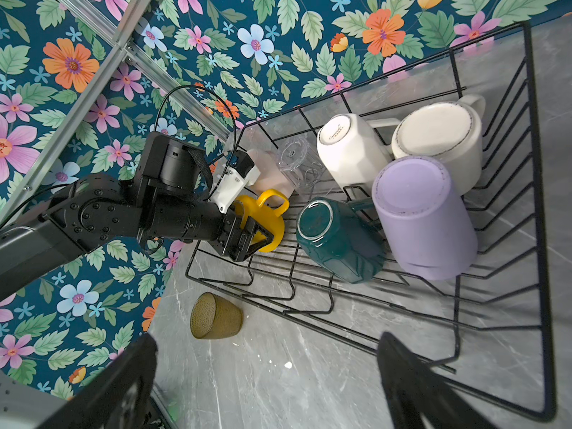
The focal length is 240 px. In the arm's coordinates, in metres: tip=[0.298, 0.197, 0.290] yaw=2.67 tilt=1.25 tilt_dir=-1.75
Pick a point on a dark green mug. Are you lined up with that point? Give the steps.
Dark green mug: pixel (339, 240)
Where the gripper would land if lowered straight down: (429, 392)
Offset right in the picture ≈ -0.013 m
Offset up in the picture ≈ 0.122 m
Picture right, in the arm's axes = (cos(yaw), sin(yaw)) = (cos(2.67), sin(2.67)) = (-0.891, 0.454)
Picture up, in the arm's axes = (-sin(yaw), cos(yaw)) = (-0.454, -0.891)
Move = offset right * picture right + offset up * picture up = -0.013 * (-0.891, 0.454) + 0.122 * (-0.454, -0.891) = (-0.044, -0.115) m
New position = tip + move = (0.298, 0.197) + (-0.044, -0.115) = (0.254, 0.082) m
Distance to move = sqrt((-0.044)^2 + (-0.115)^2) = 0.123 m
Lined up (within 0.02 m)? 0.123 >= 0.02, so no
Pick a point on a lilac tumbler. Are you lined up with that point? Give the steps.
Lilac tumbler: pixel (418, 203)
Where the gripper would land if lowered straight down: (429, 392)
Offset right in the picture ≈ 0.068 m (measured in the arm's xy plane; from this camera angle, the point appears left of the landing spot)
Offset up in the picture ≈ 0.109 m
Picture right, in the arm's axes = (cos(yaw), sin(yaw)) = (cos(2.67), sin(2.67)) = (-0.891, 0.454)
Picture up, in the arm's axes = (-sin(yaw), cos(yaw)) = (-0.454, -0.891)
Move = offset right * picture right + offset up * picture up = 0.068 * (-0.891, 0.454) + 0.109 * (-0.454, -0.891) = (-0.110, -0.066) m
New position = tip + move = (0.298, 0.197) + (-0.110, -0.066) = (0.188, 0.131) m
Distance to move = sqrt((-0.110)^2 + (-0.066)^2) = 0.128 m
Lined up (within 0.02 m)? 0.128 >= 0.02, so no
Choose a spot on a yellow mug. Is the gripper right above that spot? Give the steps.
Yellow mug: pixel (265, 215)
Where the gripper would land if lowered straight down: (429, 392)
Offset right in the picture ≈ -0.146 m
Offset up in the picture ≈ 0.243 m
Picture right, in the arm's axes = (cos(yaw), sin(yaw)) = (cos(2.67), sin(2.67)) = (-0.891, 0.454)
Picture up, in the arm's axes = (-sin(yaw), cos(yaw)) = (-0.454, -0.891)
Move = offset right * picture right + offset up * picture up = -0.146 * (-0.891, 0.454) + 0.243 * (-0.454, -0.891) = (0.020, -0.283) m
New position = tip + move = (0.298, 0.197) + (0.020, -0.283) = (0.318, -0.086) m
Distance to move = sqrt(0.020^2 + (-0.283)^2) = 0.284 m
Lined up (within 0.02 m)? 0.284 >= 0.02, so no
